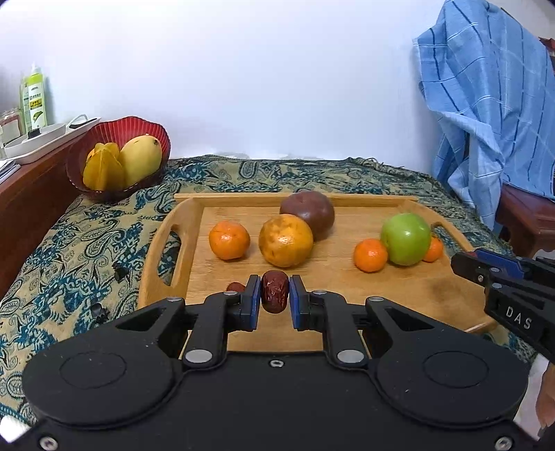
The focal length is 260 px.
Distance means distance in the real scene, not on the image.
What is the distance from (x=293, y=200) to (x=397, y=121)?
55.5 cm

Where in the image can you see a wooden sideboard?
(24, 194)

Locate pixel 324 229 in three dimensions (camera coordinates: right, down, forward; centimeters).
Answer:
(5.5, 1.2, 29.3)

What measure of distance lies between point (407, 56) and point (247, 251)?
69.5 centimetres

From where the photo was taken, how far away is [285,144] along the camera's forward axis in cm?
66.5

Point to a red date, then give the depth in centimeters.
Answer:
(275, 291), 12.8 centimeters

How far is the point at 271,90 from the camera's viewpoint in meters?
0.588

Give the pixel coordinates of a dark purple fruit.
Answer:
[308,213]

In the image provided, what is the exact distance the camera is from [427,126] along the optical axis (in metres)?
0.667

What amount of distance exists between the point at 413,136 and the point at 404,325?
767 mm

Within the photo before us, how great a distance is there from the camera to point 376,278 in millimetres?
255

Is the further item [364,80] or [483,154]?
[364,80]

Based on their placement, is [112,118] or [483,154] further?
[112,118]

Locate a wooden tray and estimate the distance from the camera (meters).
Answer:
(194,222), 0.309 meters

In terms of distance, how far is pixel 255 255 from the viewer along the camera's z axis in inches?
10.84

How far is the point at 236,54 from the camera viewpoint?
0.531m

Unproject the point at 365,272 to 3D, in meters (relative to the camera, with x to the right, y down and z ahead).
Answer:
(0.095, 0.058, 0.261)

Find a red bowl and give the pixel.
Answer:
(114, 139)

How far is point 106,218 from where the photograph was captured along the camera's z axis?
1.111 feet

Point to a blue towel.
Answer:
(493,90)

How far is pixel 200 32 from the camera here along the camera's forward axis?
0.487 m

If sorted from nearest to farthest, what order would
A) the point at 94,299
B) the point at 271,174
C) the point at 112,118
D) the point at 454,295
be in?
the point at 94,299, the point at 454,295, the point at 271,174, the point at 112,118

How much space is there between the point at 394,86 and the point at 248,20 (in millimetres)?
428
